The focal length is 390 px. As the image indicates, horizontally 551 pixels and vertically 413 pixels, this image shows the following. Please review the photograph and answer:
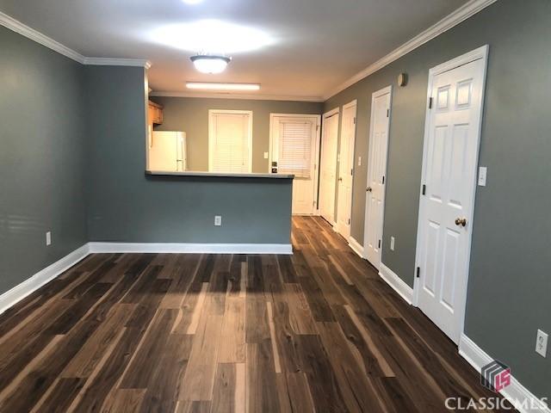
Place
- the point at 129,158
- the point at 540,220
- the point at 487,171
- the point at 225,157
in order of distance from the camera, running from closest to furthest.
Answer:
the point at 540,220, the point at 487,171, the point at 129,158, the point at 225,157

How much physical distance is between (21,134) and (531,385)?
13.7 ft

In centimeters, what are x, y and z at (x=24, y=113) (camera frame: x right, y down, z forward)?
(-225, -84, 347)

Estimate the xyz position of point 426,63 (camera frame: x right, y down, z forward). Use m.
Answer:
(1.30, -1.24, 3.33)

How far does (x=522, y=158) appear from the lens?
2141mm

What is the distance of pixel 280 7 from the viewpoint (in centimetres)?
276

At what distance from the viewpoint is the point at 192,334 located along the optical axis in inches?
114

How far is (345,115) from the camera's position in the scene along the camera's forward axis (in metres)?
6.12

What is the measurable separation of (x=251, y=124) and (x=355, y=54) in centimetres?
381

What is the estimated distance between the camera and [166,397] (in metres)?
2.14

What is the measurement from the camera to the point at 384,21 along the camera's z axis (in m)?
3.01

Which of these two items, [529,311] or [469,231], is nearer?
[529,311]

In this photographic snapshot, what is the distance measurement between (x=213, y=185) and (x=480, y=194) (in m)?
3.36

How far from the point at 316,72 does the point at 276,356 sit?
3809 mm

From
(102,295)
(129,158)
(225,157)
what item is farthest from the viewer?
(225,157)

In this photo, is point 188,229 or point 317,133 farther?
point 317,133

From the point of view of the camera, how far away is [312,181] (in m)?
8.09

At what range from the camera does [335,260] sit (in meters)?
4.92

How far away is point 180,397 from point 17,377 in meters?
1.00

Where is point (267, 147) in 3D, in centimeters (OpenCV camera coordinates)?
(-17, -119, 780)

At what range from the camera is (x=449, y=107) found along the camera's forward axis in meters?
2.92

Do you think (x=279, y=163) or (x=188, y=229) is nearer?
(x=188, y=229)

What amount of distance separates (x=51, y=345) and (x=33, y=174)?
1752 mm
